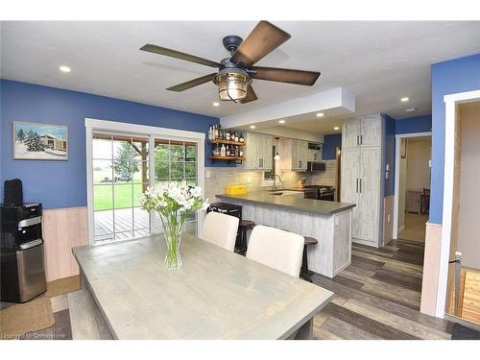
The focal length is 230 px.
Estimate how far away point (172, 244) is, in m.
1.482
